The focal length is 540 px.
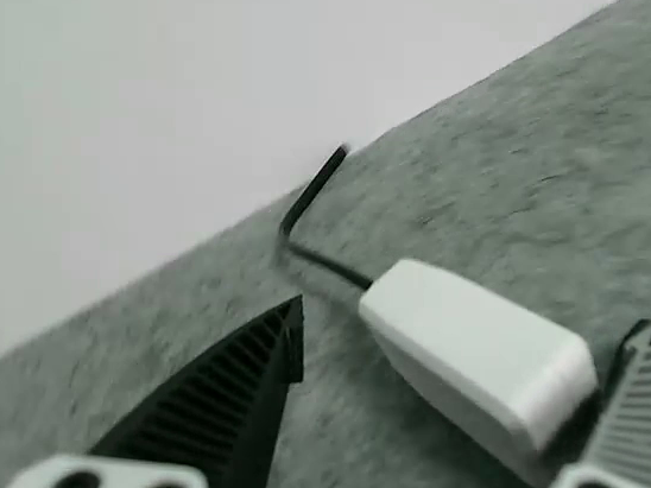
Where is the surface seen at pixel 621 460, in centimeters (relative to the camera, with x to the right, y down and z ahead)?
(4.3, 3.1, 7.8)

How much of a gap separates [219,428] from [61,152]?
0.172 meters

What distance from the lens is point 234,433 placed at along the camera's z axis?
0.302ft

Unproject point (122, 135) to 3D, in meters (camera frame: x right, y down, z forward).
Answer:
(-0.084, -0.045, 0.223)

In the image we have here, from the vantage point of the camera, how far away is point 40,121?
214 mm

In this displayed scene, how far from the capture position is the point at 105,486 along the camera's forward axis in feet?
0.236

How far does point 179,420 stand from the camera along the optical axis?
3.54 inches

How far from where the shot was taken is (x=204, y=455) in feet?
0.282

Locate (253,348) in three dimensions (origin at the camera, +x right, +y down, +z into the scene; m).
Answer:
(-0.015, 0.022, 0.112)

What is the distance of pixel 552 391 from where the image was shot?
0.316 ft

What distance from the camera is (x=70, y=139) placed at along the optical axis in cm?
21.9

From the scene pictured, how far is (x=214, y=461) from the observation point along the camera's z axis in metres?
0.085

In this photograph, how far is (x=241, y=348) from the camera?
10.8 cm
